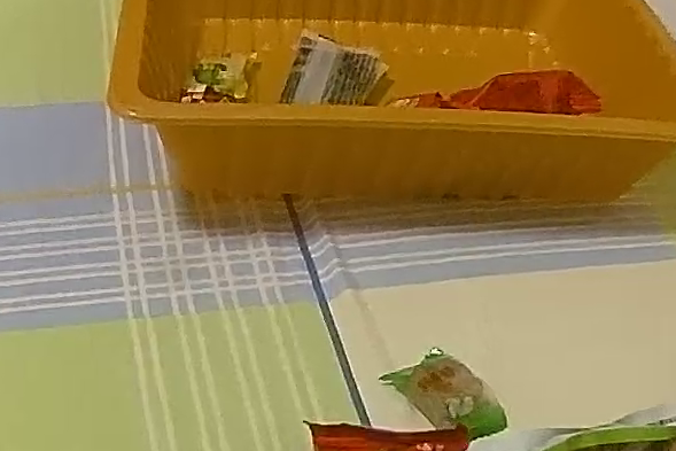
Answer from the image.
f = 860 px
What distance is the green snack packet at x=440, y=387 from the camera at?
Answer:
Seen from the camera, the green snack packet at x=440, y=387 lies at a depth of 30.6 cm.
